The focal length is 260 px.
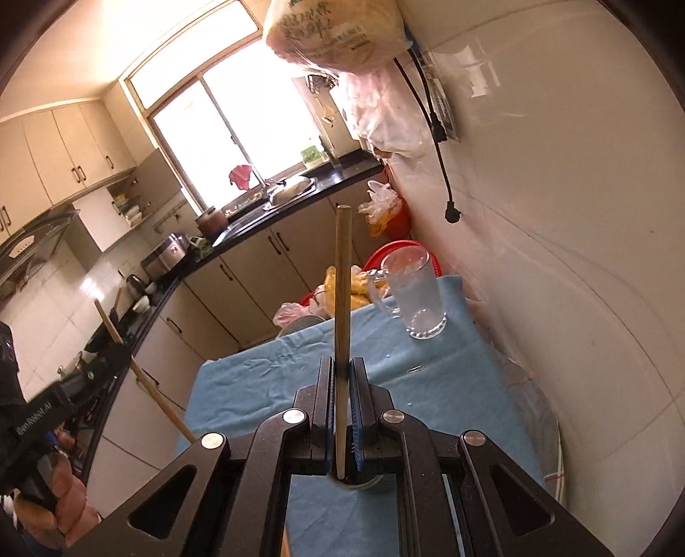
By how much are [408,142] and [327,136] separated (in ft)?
4.376

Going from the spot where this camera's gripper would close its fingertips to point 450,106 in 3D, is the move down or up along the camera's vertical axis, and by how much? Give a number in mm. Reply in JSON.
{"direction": "up", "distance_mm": 354}

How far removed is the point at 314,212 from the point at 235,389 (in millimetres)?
1059

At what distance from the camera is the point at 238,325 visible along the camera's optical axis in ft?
5.968

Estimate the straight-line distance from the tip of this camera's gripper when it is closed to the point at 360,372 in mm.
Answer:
22

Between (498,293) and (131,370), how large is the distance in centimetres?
146.1

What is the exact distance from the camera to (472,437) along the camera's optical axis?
0.219ft

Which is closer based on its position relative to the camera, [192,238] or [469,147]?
[469,147]

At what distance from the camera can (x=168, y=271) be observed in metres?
1.470

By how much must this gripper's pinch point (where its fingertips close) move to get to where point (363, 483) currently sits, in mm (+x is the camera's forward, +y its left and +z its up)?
(99, -27, -163)

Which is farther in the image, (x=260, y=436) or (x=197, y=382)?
(x=197, y=382)

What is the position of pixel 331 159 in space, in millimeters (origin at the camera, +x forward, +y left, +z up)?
(1606, 39, 926)

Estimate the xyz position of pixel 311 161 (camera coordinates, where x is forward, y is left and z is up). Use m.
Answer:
(1.701, 0.188, 0.966)

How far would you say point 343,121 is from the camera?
144.0cm

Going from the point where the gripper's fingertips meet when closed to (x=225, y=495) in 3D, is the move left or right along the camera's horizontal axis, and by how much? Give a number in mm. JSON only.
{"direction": "left", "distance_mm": 34}

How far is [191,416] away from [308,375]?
13.88 inches

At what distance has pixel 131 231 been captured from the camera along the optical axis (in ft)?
5.080

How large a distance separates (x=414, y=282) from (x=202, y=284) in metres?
1.565

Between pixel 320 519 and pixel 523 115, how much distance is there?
58.5 centimetres

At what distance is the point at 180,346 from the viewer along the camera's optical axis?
4.378ft

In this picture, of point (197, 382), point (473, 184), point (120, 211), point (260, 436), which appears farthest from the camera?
point (120, 211)

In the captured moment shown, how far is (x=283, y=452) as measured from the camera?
0.213 feet

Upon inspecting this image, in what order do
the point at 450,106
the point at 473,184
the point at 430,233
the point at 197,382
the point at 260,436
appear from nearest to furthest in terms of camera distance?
the point at 260,436, the point at 450,106, the point at 473,184, the point at 197,382, the point at 430,233

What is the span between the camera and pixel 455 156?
1.401 ft

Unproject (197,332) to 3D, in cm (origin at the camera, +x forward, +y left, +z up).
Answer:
(153.0, 90.9, -23.2)

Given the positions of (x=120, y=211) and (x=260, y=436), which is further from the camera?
(x=120, y=211)

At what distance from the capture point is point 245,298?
1.675 metres
